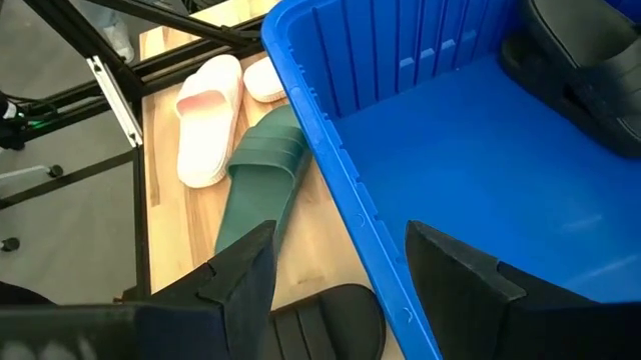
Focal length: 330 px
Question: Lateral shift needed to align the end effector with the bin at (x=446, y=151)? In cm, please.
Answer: 16.4cm to the right

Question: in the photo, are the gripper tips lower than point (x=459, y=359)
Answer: no

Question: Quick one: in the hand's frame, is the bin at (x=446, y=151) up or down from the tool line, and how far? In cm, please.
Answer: 6.8cm down

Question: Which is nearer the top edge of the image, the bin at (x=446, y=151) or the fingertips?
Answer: the bin at (x=446, y=151)

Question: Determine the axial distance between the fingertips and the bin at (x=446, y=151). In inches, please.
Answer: 13.2in

